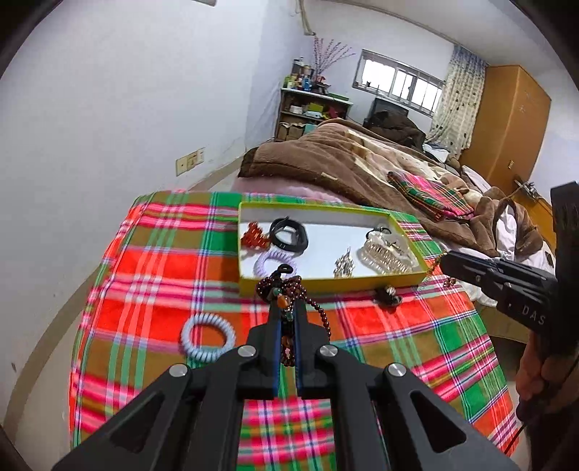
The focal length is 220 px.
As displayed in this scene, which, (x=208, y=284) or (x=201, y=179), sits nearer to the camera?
(x=208, y=284)

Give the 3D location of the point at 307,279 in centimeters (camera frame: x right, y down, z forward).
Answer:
(2.3, 3.2, 23.5)

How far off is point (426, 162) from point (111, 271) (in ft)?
6.201

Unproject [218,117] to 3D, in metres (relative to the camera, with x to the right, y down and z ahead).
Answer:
(-0.412, -0.800, 1.136)

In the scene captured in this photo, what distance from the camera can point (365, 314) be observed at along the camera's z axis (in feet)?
0.822

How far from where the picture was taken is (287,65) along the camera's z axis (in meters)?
1.697

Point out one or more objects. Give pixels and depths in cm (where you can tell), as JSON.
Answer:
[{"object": "brown blanket", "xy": [344, 159], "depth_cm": 64.9}, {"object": "yellow-rimmed white tray", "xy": [250, 281], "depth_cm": 22.7}, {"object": "small dark ornament", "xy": [389, 295], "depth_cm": 26.1}, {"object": "pale blue coil tie", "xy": [208, 337]}, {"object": "black band", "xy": [288, 234]}, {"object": "plaid cloth", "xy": [145, 308], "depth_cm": 20.0}]

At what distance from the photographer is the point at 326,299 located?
0.852 ft

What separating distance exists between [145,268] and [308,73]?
8.621 feet

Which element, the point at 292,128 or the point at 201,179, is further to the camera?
the point at 292,128

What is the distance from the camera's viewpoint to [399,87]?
71.14 inches

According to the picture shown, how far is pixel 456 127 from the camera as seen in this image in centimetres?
168.2

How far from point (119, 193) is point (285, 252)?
0.796 m

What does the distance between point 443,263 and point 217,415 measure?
184mm

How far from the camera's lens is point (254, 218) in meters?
0.344

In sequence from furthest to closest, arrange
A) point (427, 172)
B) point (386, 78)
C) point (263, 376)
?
point (386, 78), point (427, 172), point (263, 376)

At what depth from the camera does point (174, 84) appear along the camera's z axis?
0.692 meters

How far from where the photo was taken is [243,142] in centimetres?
159.8
